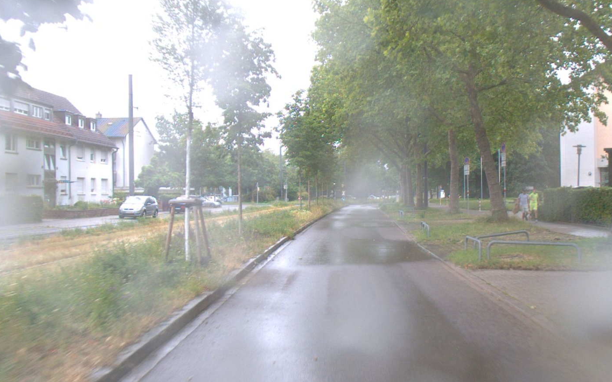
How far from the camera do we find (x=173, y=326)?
7.71 meters

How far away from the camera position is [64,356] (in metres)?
6.13

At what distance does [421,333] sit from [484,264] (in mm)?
6915

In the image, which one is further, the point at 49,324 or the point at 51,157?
the point at 51,157

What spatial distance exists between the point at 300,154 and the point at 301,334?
32.9 m

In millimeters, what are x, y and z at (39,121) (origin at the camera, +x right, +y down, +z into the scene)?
(-21243, -5315, 57919)

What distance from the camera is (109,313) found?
7.77 metres

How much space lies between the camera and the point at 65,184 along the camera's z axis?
201 feet

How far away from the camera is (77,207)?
59947mm

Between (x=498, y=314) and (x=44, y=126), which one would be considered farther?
(x=44, y=126)

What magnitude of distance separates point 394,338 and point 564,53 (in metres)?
20.1

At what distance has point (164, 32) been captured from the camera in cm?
1322

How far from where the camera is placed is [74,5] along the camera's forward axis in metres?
5.76

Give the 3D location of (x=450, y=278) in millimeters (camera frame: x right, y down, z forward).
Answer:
(2669, 1557, 12941)

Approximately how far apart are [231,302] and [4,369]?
14.7 feet

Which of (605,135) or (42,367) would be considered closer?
(42,367)

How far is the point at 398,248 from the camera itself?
67.3 ft

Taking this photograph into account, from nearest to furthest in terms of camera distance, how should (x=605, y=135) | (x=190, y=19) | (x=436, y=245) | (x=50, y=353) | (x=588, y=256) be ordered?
(x=50, y=353) → (x=190, y=19) → (x=588, y=256) → (x=436, y=245) → (x=605, y=135)

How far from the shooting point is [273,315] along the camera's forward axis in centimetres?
907

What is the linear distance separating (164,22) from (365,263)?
20.8 feet

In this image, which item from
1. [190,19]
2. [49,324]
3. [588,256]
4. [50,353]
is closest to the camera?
[50,353]

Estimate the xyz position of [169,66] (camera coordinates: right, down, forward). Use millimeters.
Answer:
(-2465, -2151, 12996)

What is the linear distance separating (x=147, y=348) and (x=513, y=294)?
596 centimetres
